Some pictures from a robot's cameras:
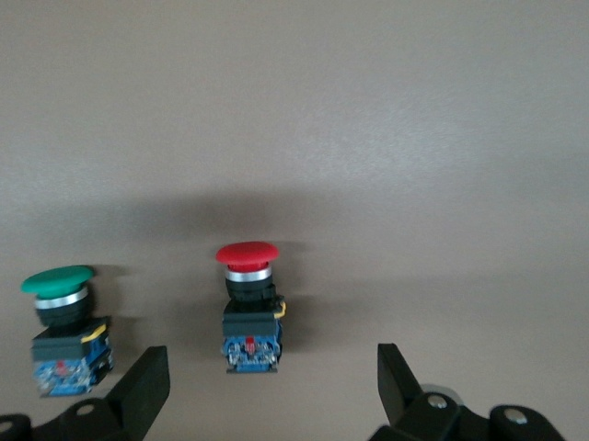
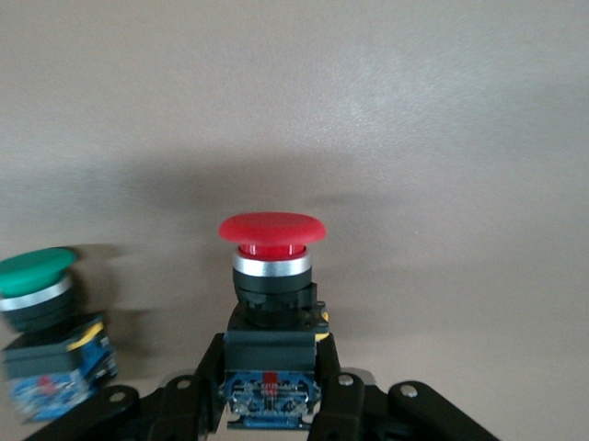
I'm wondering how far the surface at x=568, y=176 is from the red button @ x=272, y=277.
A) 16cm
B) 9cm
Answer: A) 16cm
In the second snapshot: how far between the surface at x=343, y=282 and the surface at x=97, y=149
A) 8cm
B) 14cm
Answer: B) 14cm
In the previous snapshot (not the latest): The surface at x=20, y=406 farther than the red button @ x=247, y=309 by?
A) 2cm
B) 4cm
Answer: B) 4cm
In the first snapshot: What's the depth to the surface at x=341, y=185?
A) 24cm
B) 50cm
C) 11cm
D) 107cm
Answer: A) 24cm
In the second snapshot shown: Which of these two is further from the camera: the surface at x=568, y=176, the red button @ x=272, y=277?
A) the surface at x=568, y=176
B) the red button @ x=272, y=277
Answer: A) the surface at x=568, y=176
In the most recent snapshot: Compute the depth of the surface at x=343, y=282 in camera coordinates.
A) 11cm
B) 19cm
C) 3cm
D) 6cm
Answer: B) 19cm
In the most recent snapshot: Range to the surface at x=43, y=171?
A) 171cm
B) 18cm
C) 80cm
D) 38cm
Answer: B) 18cm
